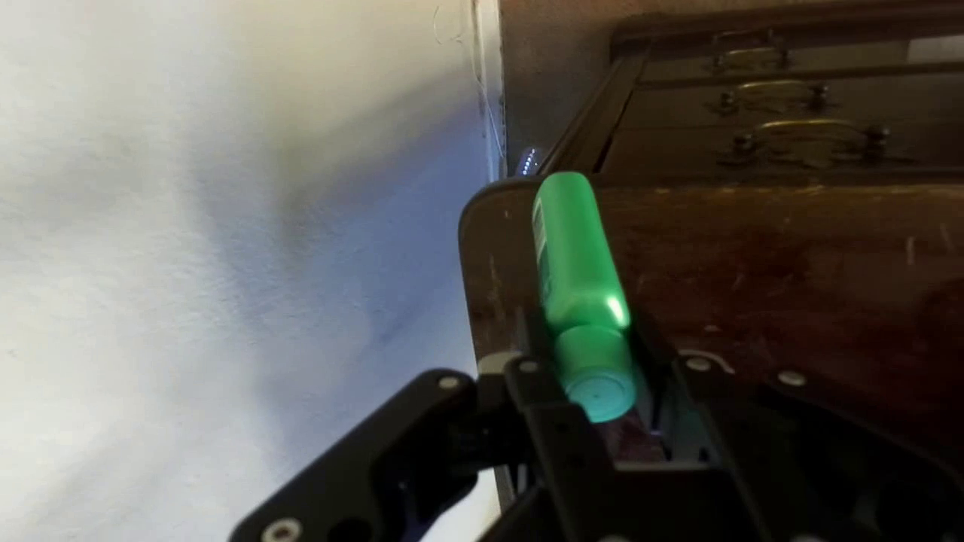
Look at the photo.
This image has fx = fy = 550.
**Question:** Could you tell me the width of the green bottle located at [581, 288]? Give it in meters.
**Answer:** Approx. 0.024 meters.

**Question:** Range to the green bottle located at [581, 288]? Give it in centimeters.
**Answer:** Approx. 15.8 centimeters.

